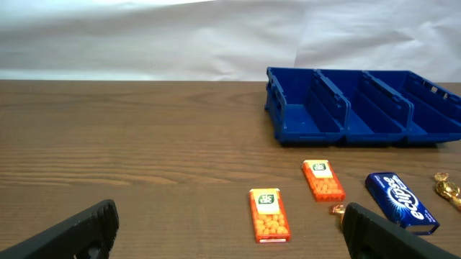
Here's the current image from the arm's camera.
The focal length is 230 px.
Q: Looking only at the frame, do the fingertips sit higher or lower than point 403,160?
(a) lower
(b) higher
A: a
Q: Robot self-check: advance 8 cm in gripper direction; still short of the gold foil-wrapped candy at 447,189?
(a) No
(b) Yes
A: b
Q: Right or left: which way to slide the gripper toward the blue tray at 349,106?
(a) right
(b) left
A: a
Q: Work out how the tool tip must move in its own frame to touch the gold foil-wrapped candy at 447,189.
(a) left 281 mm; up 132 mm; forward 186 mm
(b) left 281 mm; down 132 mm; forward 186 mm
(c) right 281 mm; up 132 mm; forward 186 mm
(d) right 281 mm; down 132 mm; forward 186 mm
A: d
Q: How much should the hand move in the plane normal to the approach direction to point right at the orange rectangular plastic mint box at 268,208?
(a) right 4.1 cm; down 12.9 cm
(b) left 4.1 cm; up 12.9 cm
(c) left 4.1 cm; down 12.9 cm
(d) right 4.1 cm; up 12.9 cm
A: a
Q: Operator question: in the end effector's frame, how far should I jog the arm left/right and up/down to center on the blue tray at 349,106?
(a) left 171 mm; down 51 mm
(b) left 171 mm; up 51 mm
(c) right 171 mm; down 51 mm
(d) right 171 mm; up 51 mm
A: c
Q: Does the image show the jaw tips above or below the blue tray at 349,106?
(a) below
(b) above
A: a
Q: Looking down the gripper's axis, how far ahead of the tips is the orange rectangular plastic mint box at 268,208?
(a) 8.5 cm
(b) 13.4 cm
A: b
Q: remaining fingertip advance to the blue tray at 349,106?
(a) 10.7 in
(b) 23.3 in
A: a
